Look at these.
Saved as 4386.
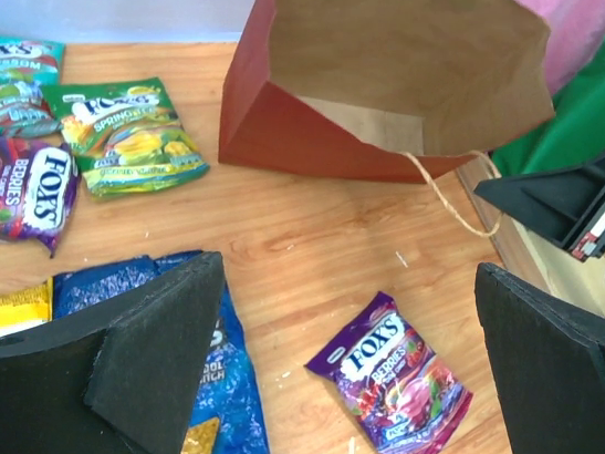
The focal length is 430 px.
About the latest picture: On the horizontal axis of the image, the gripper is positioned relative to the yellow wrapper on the right.
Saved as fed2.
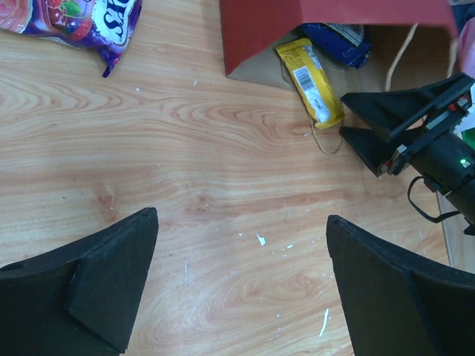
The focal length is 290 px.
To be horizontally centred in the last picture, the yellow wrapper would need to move left.
